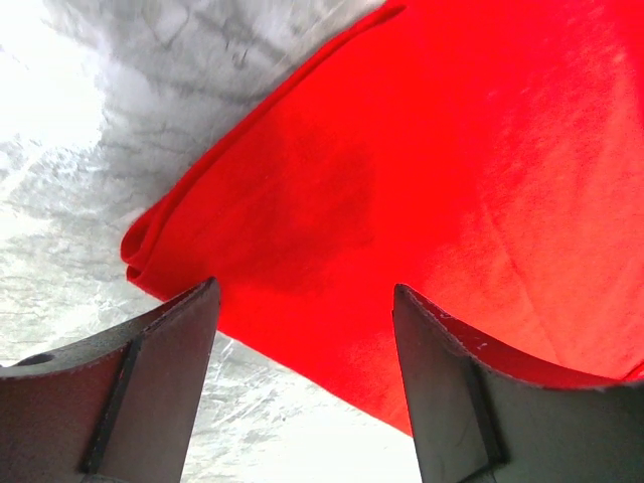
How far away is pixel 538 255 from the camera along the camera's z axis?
212 mm

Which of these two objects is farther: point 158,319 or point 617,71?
point 617,71

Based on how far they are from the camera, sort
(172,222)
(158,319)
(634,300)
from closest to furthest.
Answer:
(158,319), (172,222), (634,300)

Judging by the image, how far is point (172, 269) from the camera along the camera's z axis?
5.47 inches

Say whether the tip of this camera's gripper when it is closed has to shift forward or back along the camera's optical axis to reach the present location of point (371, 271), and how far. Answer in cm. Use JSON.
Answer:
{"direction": "forward", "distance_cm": 2.5}

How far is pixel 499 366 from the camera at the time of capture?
0.07 meters

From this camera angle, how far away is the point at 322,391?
0.740 ft

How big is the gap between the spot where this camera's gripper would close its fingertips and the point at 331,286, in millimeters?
23

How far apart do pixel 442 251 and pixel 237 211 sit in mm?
100

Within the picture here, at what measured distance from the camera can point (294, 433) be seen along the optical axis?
0.24 metres

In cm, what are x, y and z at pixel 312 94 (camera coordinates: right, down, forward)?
(-0.3, -4.9, 12.9)

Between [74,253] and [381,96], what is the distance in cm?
12.2

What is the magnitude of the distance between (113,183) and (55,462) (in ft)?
0.29

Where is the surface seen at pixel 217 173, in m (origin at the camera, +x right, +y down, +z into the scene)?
(-0.034, -0.023, 0.129)

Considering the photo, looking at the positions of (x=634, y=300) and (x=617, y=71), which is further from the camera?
(x=634, y=300)

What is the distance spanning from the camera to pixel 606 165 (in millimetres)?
188

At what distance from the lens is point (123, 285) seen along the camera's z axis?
152 mm

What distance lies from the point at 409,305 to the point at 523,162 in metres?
0.10

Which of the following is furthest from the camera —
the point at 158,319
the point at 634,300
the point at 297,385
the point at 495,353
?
the point at 634,300

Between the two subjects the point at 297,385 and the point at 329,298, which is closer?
the point at 329,298

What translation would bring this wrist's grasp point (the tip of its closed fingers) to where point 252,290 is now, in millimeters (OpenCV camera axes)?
(-21, 1, 7)

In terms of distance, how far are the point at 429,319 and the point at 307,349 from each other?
0.318 feet

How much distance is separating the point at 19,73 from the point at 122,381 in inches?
3.53

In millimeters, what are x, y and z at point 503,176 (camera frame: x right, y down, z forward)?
(81, -30, 174)

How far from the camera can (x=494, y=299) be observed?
0.22 m

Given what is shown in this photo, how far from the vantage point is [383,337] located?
20.1cm

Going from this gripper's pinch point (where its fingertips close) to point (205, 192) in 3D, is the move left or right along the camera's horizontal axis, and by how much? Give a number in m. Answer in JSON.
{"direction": "left", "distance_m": 0.032}
